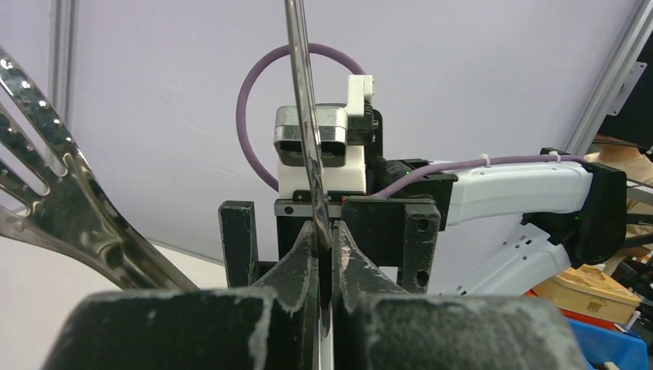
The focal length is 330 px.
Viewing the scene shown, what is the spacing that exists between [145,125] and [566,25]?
0.83 metres

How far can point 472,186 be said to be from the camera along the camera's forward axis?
1.069 ft

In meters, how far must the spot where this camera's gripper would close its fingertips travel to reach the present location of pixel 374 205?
0.07

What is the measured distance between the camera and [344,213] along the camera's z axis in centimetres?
21.5

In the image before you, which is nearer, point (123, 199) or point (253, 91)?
point (253, 91)

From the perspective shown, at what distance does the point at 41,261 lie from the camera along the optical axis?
1.789 feet

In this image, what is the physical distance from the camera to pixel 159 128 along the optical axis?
0.70 metres

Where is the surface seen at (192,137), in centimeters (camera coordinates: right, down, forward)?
(-29.6, -10.3, 70.3)

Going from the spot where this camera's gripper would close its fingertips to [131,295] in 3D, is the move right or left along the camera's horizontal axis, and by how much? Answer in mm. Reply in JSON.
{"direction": "left", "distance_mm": 19}

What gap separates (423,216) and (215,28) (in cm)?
61.0

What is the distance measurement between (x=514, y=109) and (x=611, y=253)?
1.085 ft

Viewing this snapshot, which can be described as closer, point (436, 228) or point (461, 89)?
point (436, 228)

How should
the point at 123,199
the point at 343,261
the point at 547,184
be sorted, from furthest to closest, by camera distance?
the point at 123,199
the point at 547,184
the point at 343,261

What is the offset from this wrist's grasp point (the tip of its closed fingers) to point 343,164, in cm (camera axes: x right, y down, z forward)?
(1.0, -3.3, 7.0)

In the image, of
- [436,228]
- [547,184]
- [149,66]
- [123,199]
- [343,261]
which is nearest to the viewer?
[343,261]

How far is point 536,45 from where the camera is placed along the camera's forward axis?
1.945 ft

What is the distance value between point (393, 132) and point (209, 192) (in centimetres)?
41.6

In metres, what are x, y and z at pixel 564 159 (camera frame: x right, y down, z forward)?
(0.262, -0.031, 0.373)

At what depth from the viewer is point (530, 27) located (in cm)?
58.5

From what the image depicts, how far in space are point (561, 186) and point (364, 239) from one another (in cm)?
26.5

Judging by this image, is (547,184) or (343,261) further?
(547,184)

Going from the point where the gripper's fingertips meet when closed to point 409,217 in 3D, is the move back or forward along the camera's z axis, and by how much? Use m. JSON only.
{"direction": "forward", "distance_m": 0.052}

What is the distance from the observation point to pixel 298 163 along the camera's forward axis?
21.1 cm

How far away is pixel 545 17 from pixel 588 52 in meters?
0.10

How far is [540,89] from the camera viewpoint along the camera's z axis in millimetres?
613

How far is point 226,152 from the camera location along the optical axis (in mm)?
706

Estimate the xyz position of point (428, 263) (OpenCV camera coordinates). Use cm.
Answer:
(5.9, 4.7, 20.3)
